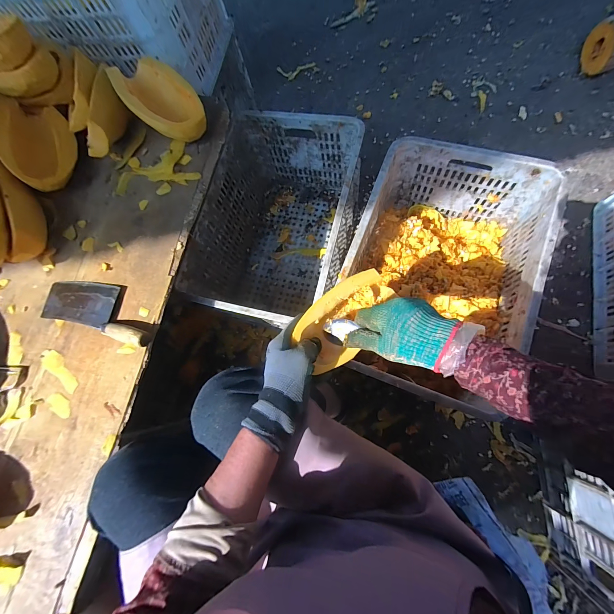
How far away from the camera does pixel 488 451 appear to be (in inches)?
26.49

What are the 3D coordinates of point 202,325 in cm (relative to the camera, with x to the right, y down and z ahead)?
(-31.5, 5.6, 84.1)

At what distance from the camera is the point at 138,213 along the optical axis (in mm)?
566

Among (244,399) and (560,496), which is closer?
(244,399)

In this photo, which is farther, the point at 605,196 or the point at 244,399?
the point at 605,196

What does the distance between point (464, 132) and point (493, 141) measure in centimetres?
8.8

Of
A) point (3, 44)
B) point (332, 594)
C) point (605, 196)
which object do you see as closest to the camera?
point (332, 594)

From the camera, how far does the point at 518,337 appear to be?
495 mm

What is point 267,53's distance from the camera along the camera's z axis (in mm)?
1036

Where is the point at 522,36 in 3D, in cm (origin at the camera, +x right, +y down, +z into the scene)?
(70.1, -88.2, 90.9)

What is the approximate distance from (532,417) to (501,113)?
1007mm

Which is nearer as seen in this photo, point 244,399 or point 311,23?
point 244,399

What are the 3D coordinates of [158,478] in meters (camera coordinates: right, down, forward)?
(-0.196, 0.226, 0.367)

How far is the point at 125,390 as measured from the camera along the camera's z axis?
1.594 ft

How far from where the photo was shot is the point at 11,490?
462mm

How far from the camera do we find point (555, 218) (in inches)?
20.50

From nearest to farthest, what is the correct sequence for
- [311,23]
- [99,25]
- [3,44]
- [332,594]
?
[332,594] < [3,44] < [99,25] < [311,23]

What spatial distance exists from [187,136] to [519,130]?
94.9cm

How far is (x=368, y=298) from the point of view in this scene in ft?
1.404

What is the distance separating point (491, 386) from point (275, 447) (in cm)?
23.2

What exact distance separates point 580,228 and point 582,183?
0.138 metres

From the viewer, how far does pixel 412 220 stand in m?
0.703

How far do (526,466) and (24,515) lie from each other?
99.2 centimetres
